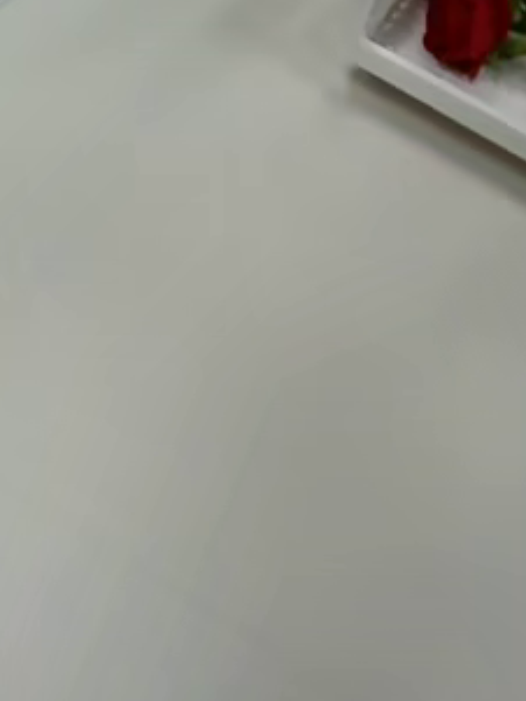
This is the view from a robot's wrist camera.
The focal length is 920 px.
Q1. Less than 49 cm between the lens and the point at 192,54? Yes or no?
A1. No.

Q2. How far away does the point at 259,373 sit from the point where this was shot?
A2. 54.1 cm.

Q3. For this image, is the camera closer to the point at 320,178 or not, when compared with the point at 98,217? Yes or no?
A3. No.

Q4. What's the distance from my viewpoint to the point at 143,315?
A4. 53.8 cm.

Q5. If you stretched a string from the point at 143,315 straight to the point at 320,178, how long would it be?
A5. 19.9 cm.

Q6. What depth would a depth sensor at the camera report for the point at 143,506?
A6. 47.0 cm.

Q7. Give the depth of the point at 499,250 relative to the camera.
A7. 68.3 cm.

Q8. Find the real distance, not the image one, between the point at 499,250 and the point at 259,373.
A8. 24.4 cm.

